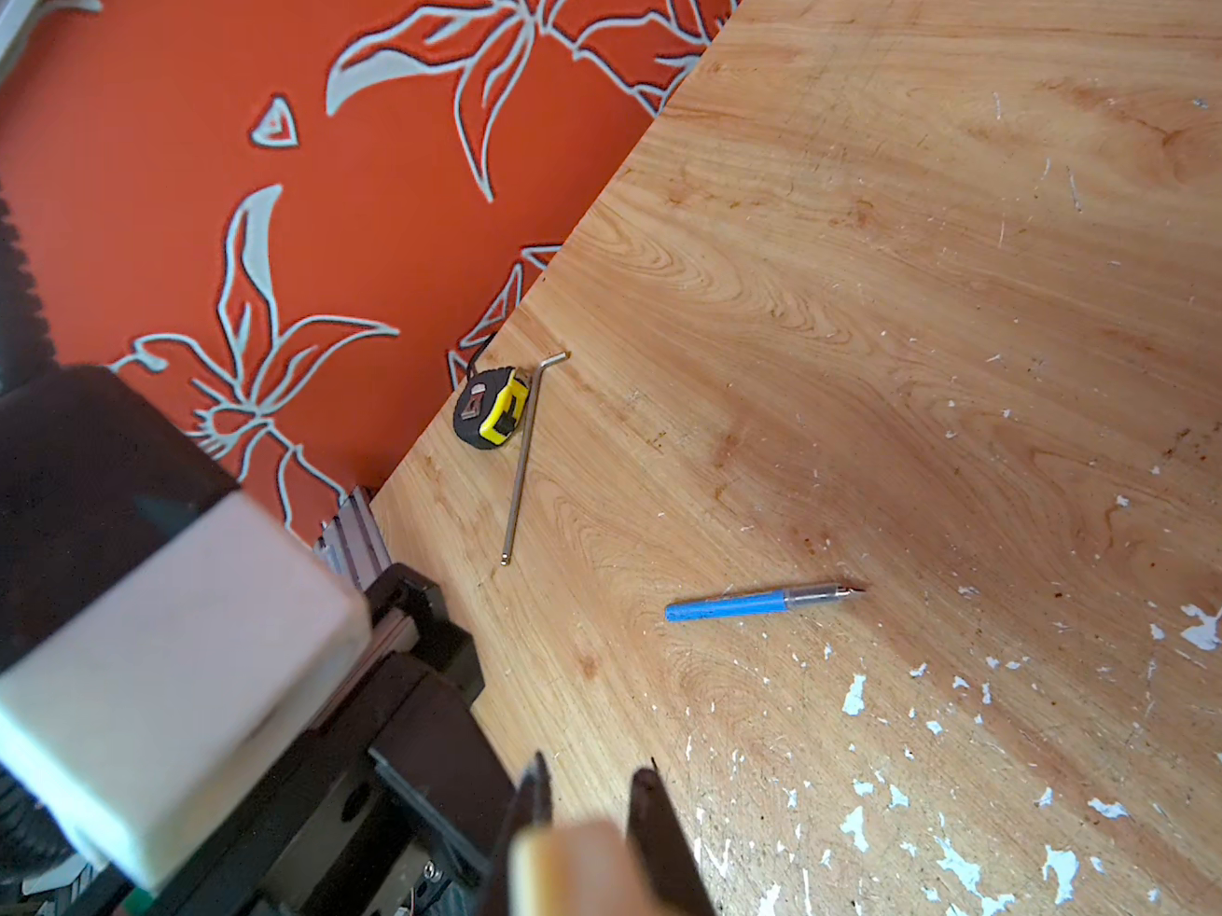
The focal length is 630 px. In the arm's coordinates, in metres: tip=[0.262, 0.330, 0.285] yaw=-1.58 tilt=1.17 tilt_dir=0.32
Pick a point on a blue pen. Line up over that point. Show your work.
Blue pen: at (800, 596)
Going straight down, the gripper lands at: (959, 858)
Offset right in the picture ≈ -0.043 m
Offset up in the picture ≈ 0.119 m
Picture right, in the arm's axes = (cos(yaw), sin(yaw)) = (cos(-1.58), sin(-1.58)) = (-0.009, -1.000)
Picture up, in the arm's axes = (-sin(yaw), cos(yaw)) = (1.000, -0.009)
Move = offset right * picture right + offset up * picture up = -0.043 * (-0.009, -1.000) + 0.119 * (1.000, -0.009) = (0.119, 0.042) m
Target = tip + move = (0.262, 0.330) + (0.119, 0.042) = (0.381, 0.372) m
Length of the move = sqrt(0.119^2 + 0.042^2) = 0.126 m
Already lined up (within 0.02 m)? 0.126 >= 0.02, so no
